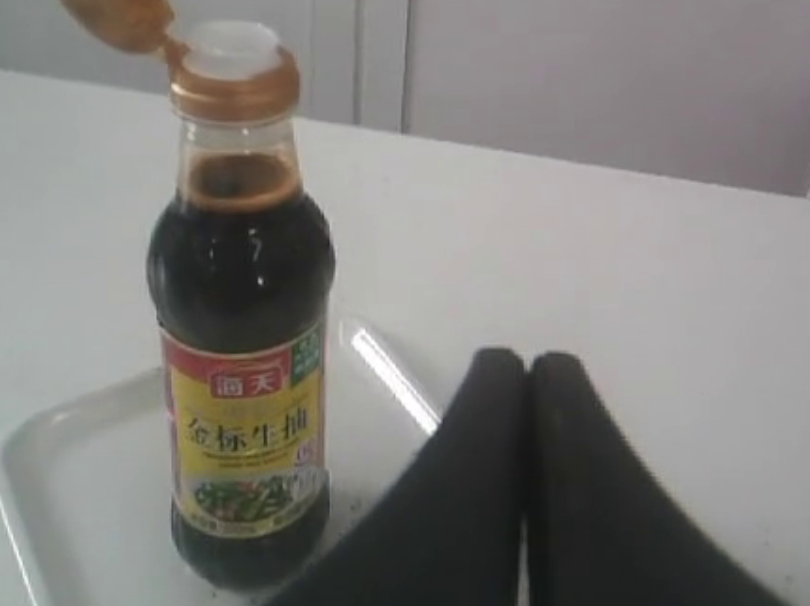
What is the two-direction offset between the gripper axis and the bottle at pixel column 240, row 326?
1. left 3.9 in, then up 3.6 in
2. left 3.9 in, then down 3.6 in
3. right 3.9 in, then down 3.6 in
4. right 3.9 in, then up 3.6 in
2
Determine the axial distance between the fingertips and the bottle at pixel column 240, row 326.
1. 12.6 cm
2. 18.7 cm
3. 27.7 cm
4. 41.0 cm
2
